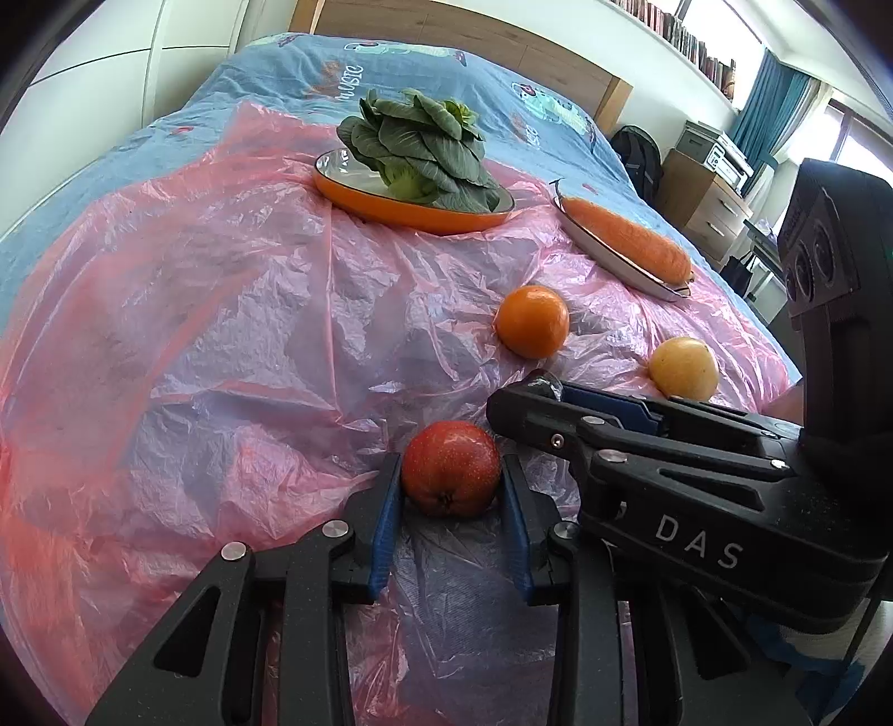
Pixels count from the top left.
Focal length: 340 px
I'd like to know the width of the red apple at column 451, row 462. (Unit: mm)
30 millimetres, roughly.
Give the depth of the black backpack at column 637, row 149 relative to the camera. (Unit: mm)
Close to 1225 millimetres.
